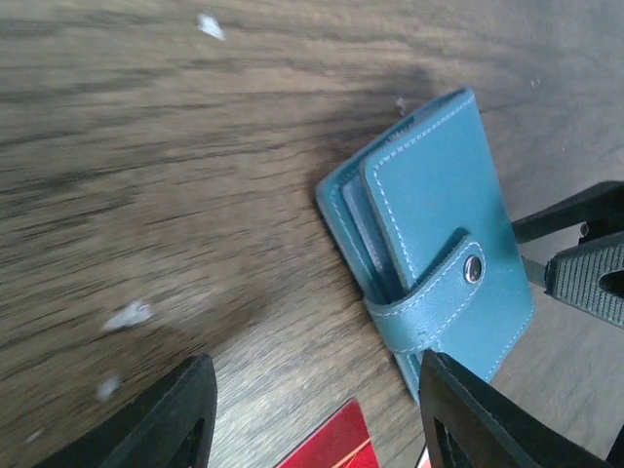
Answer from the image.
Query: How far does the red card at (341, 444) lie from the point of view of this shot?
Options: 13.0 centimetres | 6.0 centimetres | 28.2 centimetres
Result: 13.0 centimetres
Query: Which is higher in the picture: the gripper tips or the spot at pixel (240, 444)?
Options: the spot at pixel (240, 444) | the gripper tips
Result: the gripper tips
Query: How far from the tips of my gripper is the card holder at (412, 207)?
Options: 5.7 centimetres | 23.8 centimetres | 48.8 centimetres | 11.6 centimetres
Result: 5.7 centimetres
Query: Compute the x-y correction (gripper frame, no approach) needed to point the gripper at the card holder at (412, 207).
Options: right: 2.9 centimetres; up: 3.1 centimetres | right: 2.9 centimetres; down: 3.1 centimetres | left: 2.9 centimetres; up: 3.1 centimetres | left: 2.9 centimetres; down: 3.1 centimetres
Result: right: 2.9 centimetres; up: 3.1 centimetres
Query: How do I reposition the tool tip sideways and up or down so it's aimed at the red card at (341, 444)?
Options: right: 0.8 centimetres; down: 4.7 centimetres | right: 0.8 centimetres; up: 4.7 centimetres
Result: right: 0.8 centimetres; down: 4.7 centimetres
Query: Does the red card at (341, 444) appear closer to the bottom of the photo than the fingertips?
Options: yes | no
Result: yes
